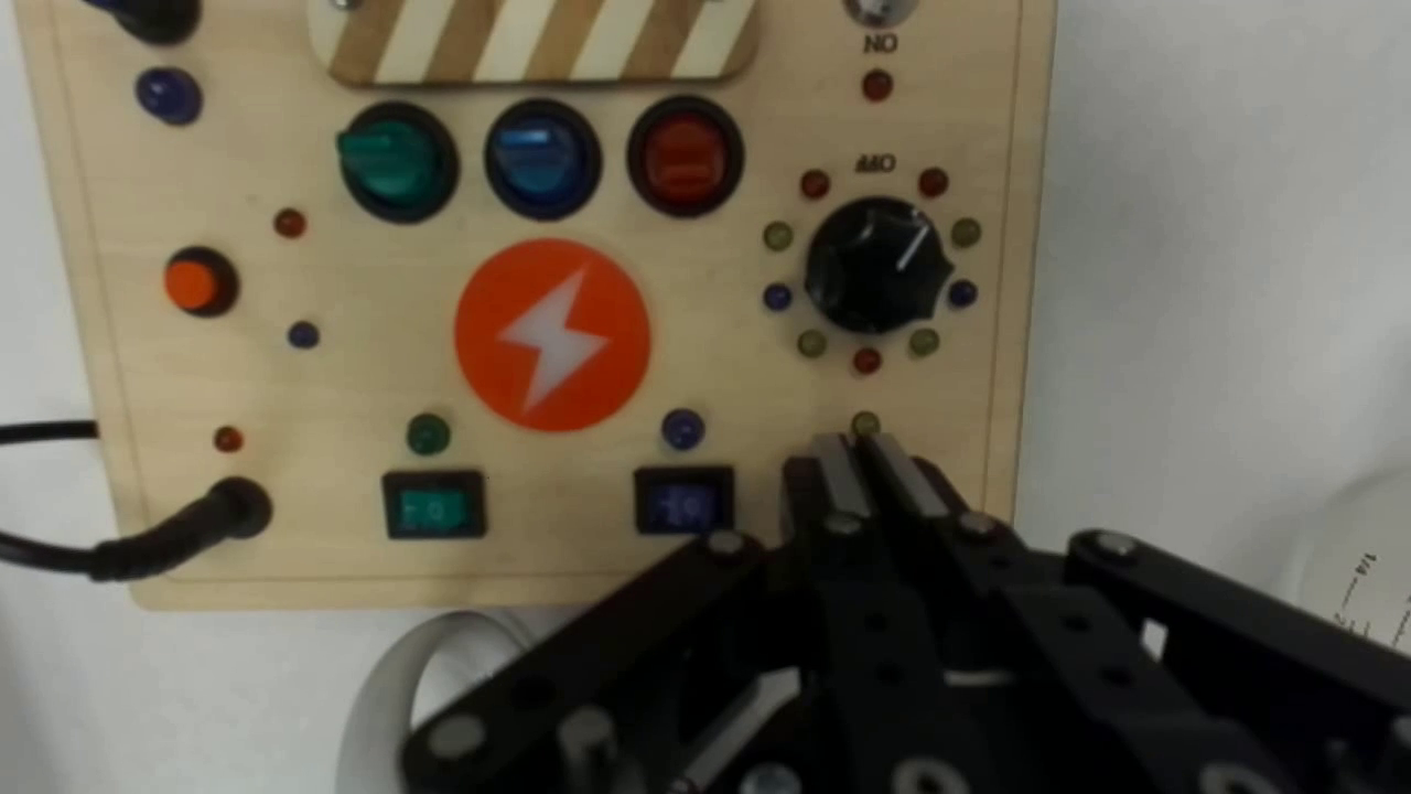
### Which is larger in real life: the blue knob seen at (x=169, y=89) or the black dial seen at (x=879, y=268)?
The black dial.

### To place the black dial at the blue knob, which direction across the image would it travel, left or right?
Left.

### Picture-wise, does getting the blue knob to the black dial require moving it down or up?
Down.

